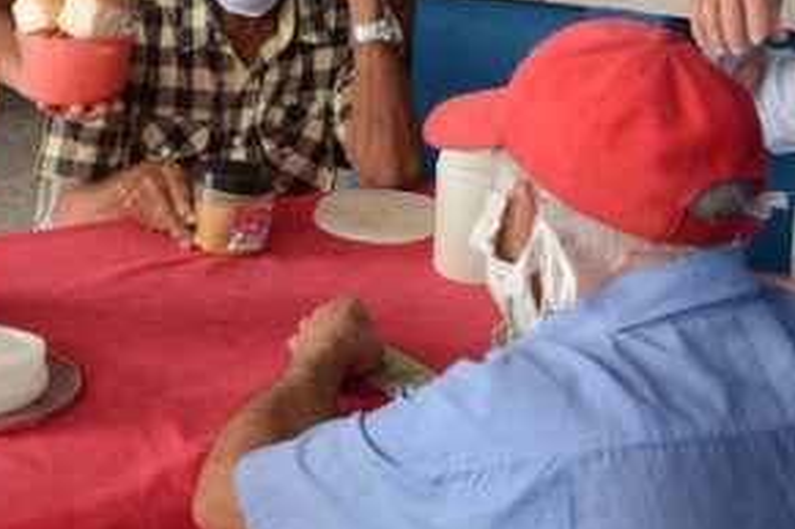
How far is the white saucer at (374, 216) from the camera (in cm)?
222.9
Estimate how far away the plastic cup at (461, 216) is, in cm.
198.7
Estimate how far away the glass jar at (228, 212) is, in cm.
209.6
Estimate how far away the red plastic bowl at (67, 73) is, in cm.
224.8
